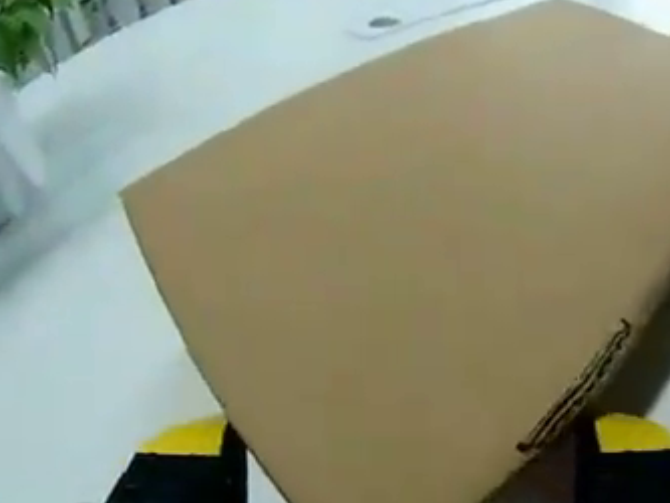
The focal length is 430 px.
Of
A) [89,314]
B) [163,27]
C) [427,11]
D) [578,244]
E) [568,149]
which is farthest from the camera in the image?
[163,27]

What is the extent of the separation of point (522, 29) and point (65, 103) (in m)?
0.610

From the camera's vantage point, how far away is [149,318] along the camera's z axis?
22.9 cm

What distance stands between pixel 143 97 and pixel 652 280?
502mm

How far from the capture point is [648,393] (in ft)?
0.477

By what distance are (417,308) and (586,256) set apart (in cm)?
4.5

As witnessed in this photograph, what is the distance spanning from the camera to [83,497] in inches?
6.38

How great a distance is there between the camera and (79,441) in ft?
0.601

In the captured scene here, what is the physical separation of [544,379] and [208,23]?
0.696m

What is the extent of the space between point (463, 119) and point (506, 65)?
48 mm

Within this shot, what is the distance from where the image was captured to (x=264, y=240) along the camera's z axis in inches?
4.59

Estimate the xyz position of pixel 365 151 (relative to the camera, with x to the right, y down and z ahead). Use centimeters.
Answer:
(0.9, -3.2, 13.4)

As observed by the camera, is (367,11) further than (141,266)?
Yes

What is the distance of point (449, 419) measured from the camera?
0.254 feet

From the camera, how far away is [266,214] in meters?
0.123

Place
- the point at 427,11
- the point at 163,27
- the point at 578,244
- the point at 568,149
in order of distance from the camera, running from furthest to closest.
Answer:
the point at 163,27
the point at 427,11
the point at 568,149
the point at 578,244

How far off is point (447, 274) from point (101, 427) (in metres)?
0.197

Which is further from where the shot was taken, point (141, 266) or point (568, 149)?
point (141, 266)

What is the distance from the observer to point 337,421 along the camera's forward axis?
82 mm

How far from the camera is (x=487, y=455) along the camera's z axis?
71mm

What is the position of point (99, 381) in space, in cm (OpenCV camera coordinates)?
(-13.5, 7.2, 20.6)

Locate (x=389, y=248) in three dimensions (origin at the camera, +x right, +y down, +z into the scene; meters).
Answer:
(0.014, -0.001, 0.107)

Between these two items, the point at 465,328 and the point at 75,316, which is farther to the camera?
the point at 75,316
